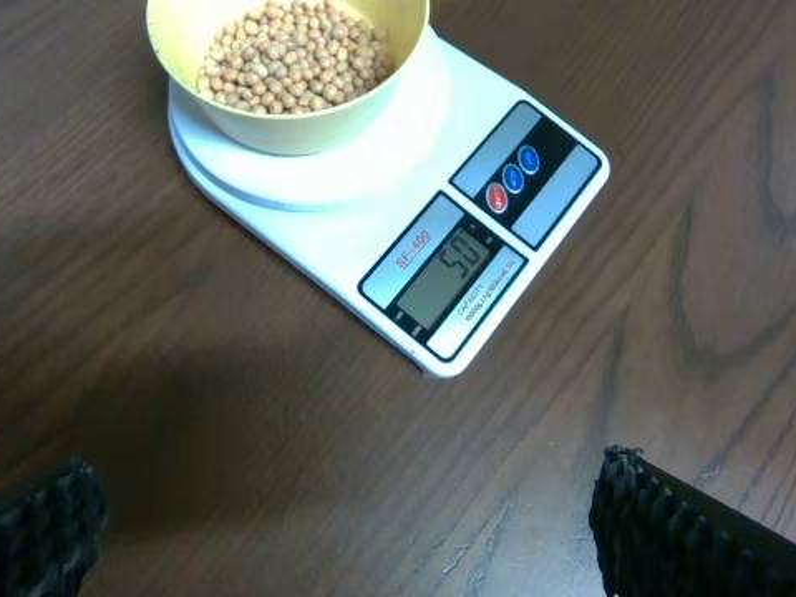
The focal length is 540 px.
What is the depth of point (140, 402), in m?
0.249
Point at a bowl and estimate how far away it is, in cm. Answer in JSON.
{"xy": [179, 50], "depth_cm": 23.8}
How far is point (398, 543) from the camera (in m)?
0.229
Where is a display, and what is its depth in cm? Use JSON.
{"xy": [460, 257], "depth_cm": 25.6}
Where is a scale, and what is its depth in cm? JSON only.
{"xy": [423, 216], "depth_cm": 26.0}
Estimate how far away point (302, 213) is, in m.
0.258
